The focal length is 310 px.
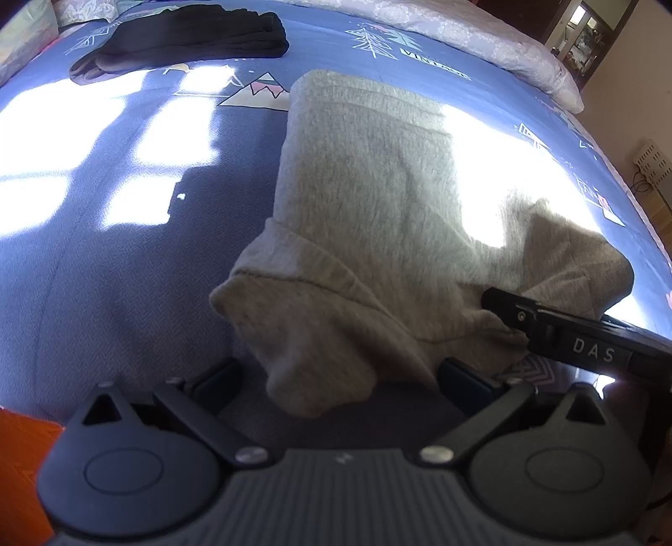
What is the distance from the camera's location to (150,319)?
0.456ft

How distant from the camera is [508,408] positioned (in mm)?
76

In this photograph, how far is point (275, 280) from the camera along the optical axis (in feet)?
0.343

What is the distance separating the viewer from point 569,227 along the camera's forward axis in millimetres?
185

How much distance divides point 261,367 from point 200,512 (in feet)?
0.341

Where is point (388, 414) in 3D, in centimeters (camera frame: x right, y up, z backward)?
(2.2, -6.2, -14.9)

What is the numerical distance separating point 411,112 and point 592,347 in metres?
0.177

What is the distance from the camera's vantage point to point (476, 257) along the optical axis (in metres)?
0.172

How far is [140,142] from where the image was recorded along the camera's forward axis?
7.73 inches

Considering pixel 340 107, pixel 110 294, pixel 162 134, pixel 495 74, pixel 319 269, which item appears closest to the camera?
pixel 319 269

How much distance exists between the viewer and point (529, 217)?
18.8 centimetres

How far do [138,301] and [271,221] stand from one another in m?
0.088

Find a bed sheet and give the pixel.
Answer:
(125, 251)

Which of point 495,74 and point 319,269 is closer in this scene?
point 319,269

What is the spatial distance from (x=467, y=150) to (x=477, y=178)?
2.2 cm

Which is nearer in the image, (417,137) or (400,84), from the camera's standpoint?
(417,137)

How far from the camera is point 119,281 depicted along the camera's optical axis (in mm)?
142

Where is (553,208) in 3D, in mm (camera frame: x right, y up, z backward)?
(154, 62, -190)

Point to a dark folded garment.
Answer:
[189,38]
